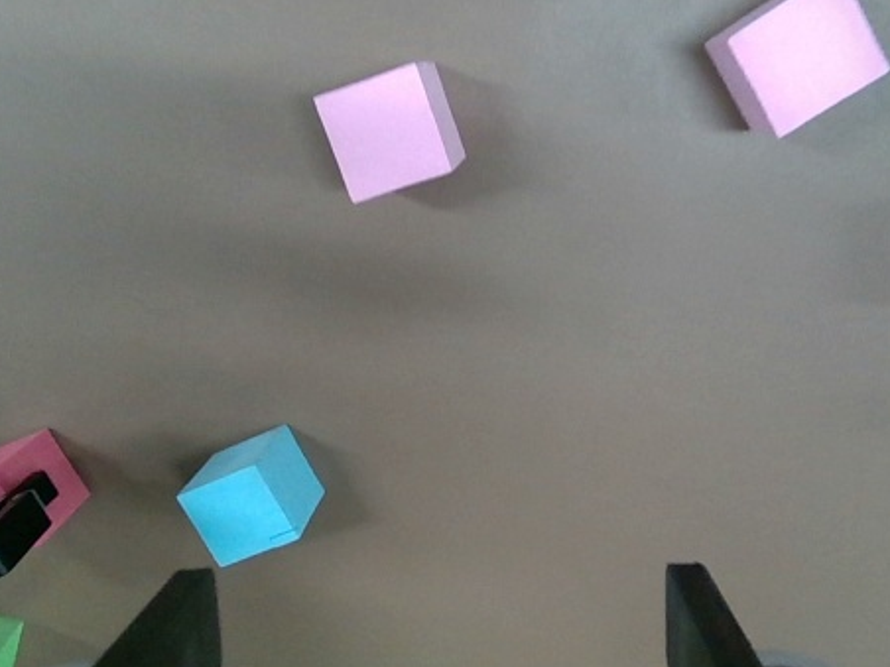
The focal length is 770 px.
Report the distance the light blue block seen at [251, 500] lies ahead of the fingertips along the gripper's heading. That'd be 0.306m.
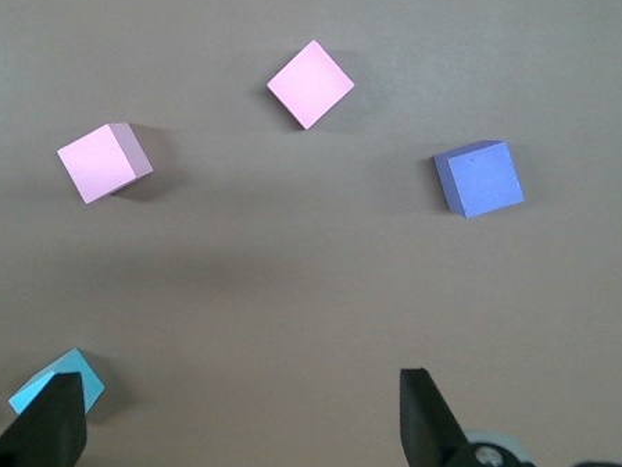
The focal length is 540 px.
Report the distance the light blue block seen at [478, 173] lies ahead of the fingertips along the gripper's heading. That'd be 0.351m.
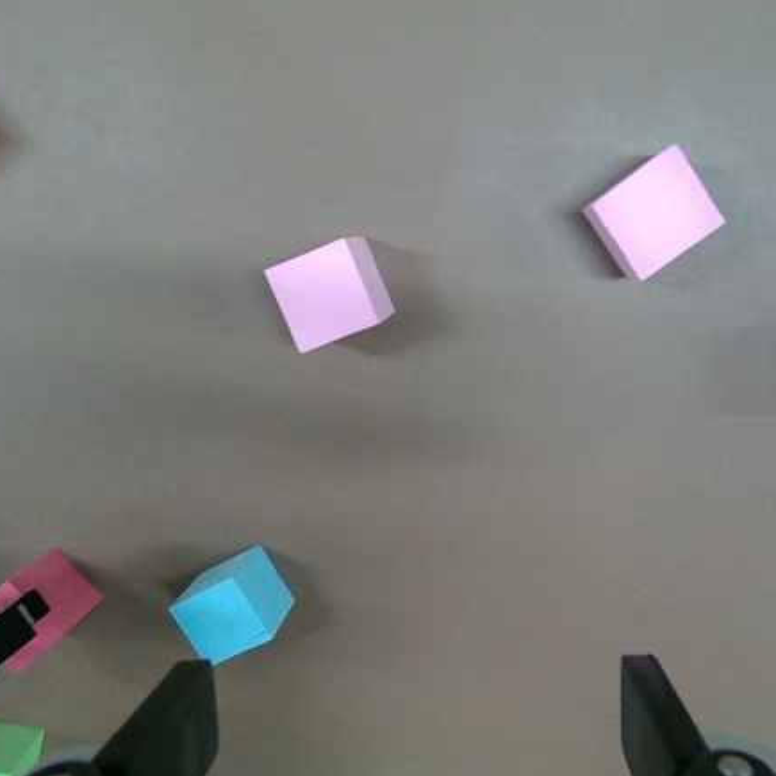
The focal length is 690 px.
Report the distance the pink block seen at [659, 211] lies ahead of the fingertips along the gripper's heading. That'd be 0.284m.
